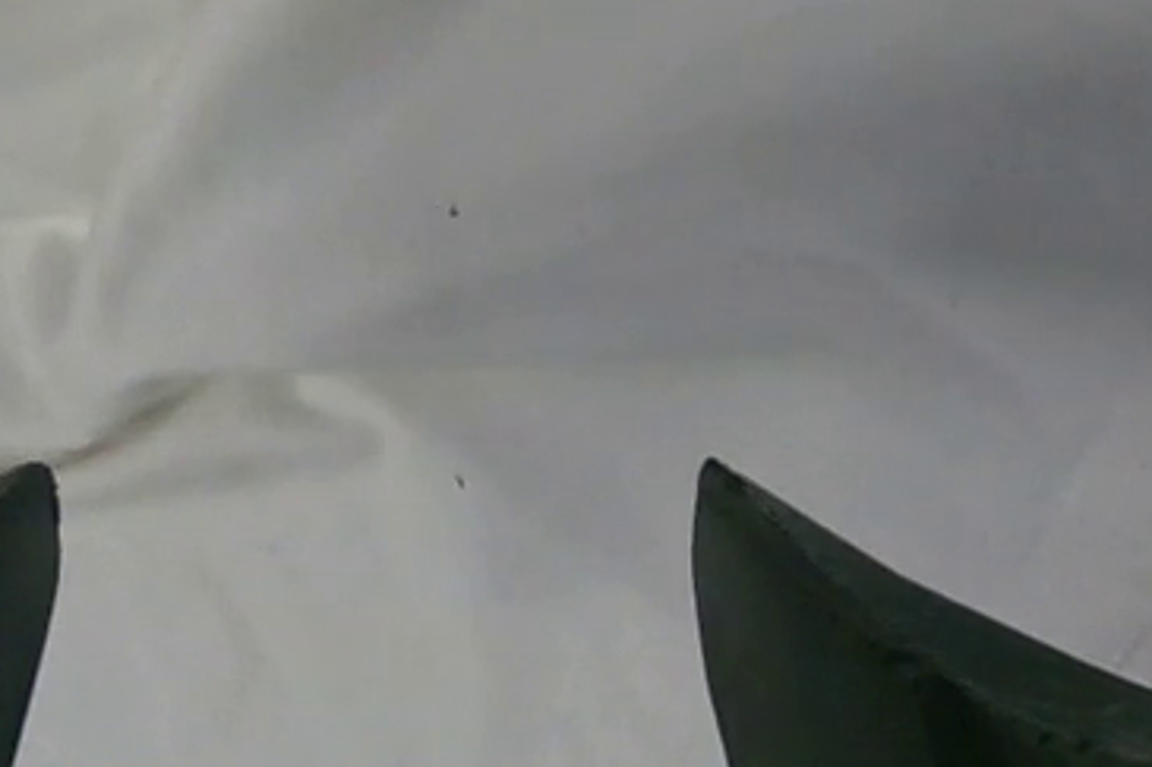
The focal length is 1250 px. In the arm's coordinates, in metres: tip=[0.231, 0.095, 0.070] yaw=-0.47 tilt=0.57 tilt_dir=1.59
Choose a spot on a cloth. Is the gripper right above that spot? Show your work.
Cloth: pixel (364, 80)
Spot straight below the gripper: (492, 324)
Gap right in the picture ≈ -0.021 m
Gap up in the picture ≈ 0.039 m
Picture right, in the arm's axes = (cos(yaw), sin(yaw)) = (cos(-0.47), sin(-0.47)) = (0.892, -0.453)
Picture up, in the arm's axes = (-sin(yaw), cos(yaw)) = (0.453, 0.892)
Move = gap right · picture right + gap up · picture up = -0.021 · (0.892, -0.453) + 0.039 · (0.453, 0.892) = (-0.001, 0.044) m
Target = tip + move = (0.231, 0.095) + (-0.001, 0.044) = (0.230, 0.139) m
Distance to move = √((-0.001)² + 0.044²) = 0.044 m
Lined up (within 0.02 m)? 0.044 ≥ 0.02, so no
